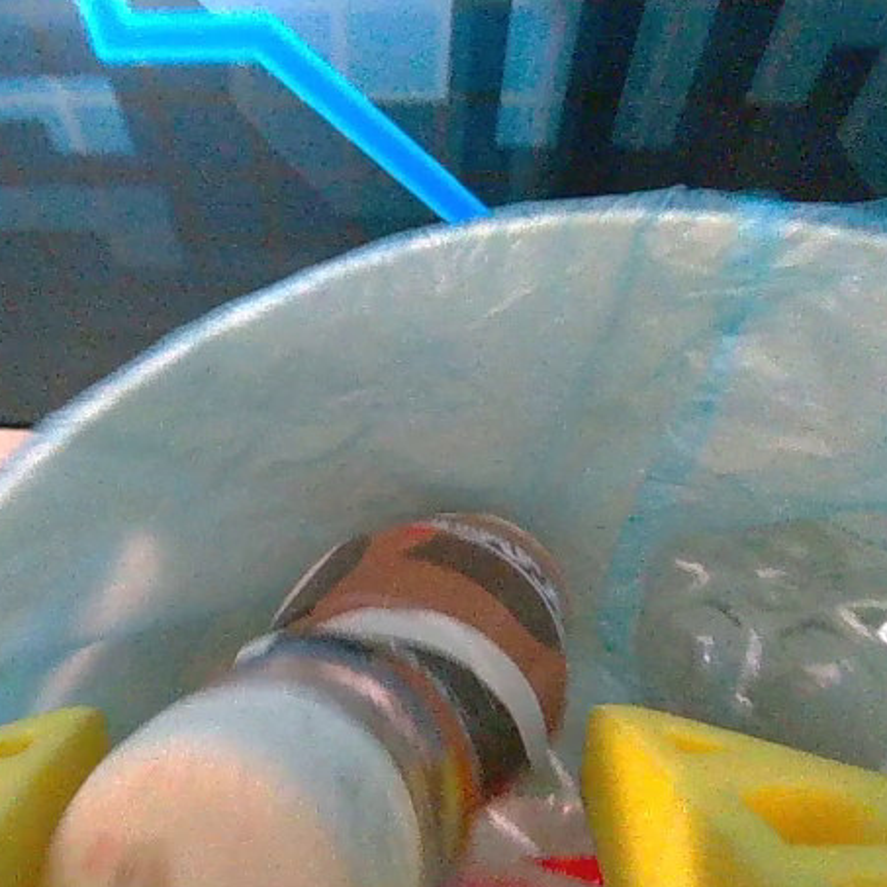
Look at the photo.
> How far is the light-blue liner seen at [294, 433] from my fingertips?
79 mm
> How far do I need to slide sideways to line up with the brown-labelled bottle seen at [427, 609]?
13 mm to the right
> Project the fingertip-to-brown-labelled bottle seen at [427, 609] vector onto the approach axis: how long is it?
26 mm
